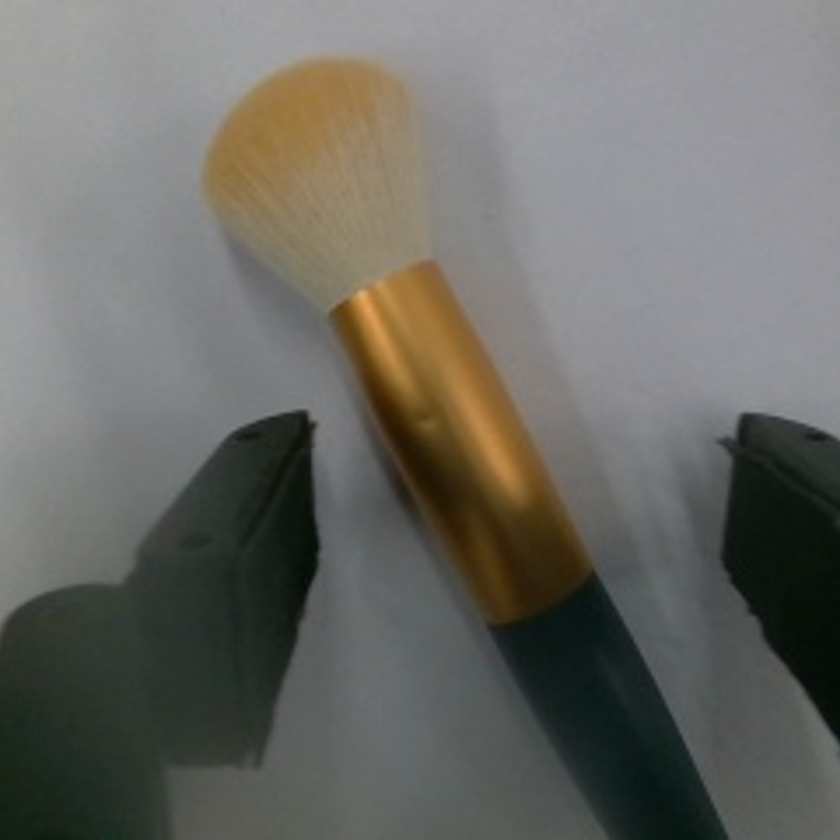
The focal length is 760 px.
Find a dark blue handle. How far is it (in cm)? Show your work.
Pixel: (575, 663)
Endpoints: (561, 756), (661, 705)
Apparent size = √((661 - 561)² + (756 - 705)²) = 112 px
Real size ≈ 1.6 cm
Distance from the camera = focal length × real size / apparent size = 760 × 1.6 / 112 = 10.9 cm
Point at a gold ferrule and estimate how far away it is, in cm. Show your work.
Pixel: (456, 439)
Endpoints: (379, 282), (541, 607)
Apparent size = √((541 - 379)² + (607 - 282)²) = 363 px
Real size ≈ 4.7 cm
Distance from the camera = focal length × real size / apparent size = 760 × 4.7 / 363 = 9.8 cm
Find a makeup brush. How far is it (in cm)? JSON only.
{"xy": [313, 173], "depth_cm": 8.9}
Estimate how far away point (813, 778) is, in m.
0.12
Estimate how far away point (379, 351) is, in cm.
9.7
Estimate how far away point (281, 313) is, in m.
0.12
